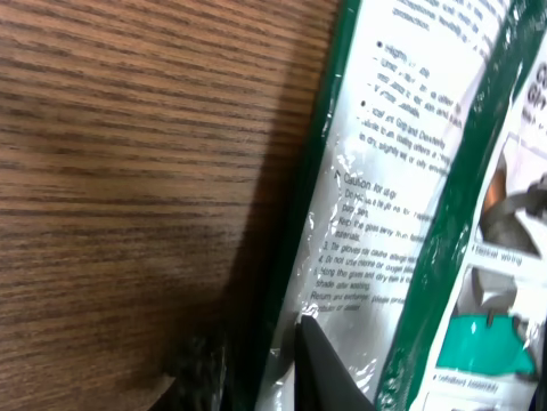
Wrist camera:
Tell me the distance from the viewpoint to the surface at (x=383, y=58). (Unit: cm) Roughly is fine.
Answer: 10 centimetres
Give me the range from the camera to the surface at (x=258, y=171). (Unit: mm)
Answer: 94 millimetres
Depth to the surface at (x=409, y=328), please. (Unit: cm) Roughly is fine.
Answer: 12 centimetres
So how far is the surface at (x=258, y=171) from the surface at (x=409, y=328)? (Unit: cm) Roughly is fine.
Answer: 7 centimetres
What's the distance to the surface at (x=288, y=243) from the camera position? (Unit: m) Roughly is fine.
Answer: 0.10 metres
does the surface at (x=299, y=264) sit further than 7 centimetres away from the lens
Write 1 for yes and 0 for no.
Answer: 1
